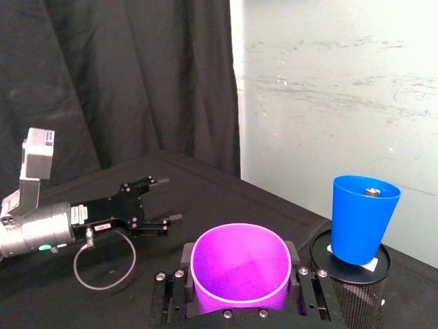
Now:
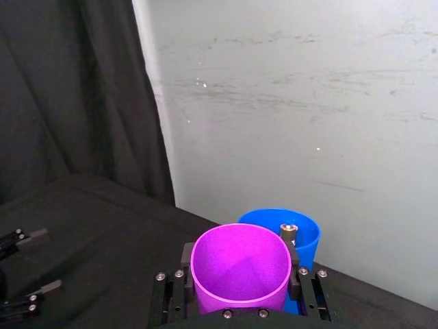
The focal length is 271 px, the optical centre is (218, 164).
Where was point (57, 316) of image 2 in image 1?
[165, 247]
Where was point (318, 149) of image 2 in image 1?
[391, 149]
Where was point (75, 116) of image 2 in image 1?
[171, 101]
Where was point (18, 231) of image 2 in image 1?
[150, 177]
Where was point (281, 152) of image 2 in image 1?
[352, 150]
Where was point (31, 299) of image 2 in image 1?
[164, 222]
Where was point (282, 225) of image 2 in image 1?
[367, 188]
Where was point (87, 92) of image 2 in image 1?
[183, 81]
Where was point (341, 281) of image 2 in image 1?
[405, 259]
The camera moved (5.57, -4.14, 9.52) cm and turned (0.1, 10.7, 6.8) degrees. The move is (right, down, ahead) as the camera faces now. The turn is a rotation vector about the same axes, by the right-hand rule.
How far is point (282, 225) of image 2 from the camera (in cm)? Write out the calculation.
Same point in image 1: (367, 188)
Lens distortion: small
With the camera's turn undone = (367, 188) rotated by (-0.1, -10.7, -6.8) degrees = (308, 173)
Disparity in y = 173 − 225 = -52 px
Pixels from centre = 173 − 164 = 9 px
Depth = (focal length × move down − pixels from centre × move ahead) / disparity = (271 × (-4.14) − 9 × 9.52) / (-52) = (-1121.94 − 85.68) / (-52) = -1207.62 / (-52) = 23.2 cm
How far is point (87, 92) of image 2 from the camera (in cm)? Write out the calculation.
Same point in image 1: (183, 81)
Lens distortion: small
With the camera's turn undone = (183, 81) rotated by (-0.1, -10.7, -6.8) degrees = (120, 86)
Disparity in x = 120 − 87 = 33 px
Pixels from centre = 120 − 218 = -98 px
Depth = (focal length × move right − pixels from centre × move ahead) / disparity = (271 × 5.57 − (-98) × 9.52) / 33 = (1509.47 − (-932.96)) / 33 = 2442.43 / 33 = 74.0 cm
